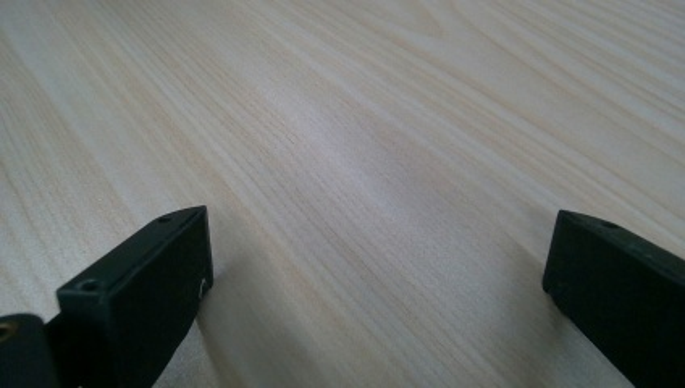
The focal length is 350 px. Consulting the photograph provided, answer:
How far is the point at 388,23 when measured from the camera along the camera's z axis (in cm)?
14.7

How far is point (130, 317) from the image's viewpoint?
54 millimetres

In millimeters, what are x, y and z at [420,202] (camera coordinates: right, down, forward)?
(24, 3, 108)

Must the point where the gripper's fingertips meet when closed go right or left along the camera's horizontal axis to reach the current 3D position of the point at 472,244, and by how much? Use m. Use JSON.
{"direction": "right", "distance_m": 0.029}

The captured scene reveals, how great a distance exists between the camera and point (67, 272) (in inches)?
3.94

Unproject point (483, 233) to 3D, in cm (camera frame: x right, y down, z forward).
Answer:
(4.2, 1.2, 10.3)

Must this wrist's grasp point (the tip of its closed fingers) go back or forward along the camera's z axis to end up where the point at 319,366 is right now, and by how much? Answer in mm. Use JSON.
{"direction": "back", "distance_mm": 25}

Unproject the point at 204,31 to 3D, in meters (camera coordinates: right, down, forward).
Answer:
(-0.058, -0.068, 0.146)

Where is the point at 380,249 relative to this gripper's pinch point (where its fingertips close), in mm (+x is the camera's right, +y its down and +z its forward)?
(2, 10, -11)

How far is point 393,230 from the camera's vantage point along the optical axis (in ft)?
0.34

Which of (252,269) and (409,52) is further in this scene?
(409,52)

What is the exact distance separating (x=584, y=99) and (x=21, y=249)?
192 mm

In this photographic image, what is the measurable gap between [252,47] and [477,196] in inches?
4.07

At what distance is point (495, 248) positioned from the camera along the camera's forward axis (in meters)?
0.10

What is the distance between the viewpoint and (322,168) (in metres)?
0.11

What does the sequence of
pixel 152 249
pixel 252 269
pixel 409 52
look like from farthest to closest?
pixel 409 52
pixel 252 269
pixel 152 249

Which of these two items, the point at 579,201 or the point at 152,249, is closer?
the point at 152,249

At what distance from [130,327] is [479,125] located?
114 mm

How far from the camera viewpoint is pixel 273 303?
9.5 centimetres

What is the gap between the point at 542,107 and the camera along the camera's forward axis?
0.411 ft

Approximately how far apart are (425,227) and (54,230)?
11.3 centimetres

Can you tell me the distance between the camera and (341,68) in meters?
0.14

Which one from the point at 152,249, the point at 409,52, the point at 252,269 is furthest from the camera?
the point at 409,52

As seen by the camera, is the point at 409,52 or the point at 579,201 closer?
the point at 579,201

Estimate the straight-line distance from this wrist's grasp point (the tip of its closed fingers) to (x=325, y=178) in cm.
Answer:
1.8

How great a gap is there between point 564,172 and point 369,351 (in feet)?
0.28

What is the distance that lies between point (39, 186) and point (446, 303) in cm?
13.2
